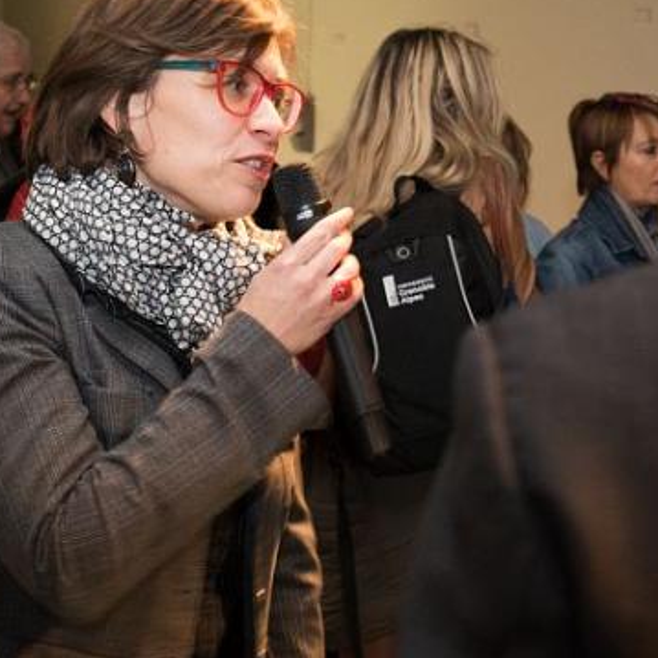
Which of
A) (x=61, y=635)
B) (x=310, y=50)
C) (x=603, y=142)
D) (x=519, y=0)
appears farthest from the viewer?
(x=310, y=50)

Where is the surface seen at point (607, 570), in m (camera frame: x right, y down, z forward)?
(0.12, 0.10, 0.66)

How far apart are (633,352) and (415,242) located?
2.11 meters

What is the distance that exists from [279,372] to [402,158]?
1565mm

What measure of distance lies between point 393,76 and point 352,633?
1.13m

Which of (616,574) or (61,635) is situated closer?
(616,574)

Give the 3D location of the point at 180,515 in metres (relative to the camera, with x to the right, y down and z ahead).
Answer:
(-0.13, 0.17, 1.42)

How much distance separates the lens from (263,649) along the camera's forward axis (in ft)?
5.34

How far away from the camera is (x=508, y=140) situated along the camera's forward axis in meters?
3.51

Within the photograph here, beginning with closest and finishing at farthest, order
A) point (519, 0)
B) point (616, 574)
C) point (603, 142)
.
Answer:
point (616, 574) < point (603, 142) < point (519, 0)

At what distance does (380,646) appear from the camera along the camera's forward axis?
2.89m

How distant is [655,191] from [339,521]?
2.07 metres

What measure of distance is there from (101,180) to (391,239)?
123 cm

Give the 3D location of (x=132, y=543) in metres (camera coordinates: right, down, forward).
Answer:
(-0.18, 0.19, 1.41)

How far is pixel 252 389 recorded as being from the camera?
57.6 inches

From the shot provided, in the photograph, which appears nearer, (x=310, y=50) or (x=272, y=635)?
(x=272, y=635)

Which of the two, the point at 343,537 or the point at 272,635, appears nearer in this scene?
the point at 272,635

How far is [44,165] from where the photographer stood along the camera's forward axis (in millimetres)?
1643

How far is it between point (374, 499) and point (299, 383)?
1373 millimetres

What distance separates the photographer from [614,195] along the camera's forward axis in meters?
4.31

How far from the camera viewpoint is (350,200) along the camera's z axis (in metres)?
2.98

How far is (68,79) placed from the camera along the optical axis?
162 centimetres

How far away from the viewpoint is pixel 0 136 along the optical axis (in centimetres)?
519
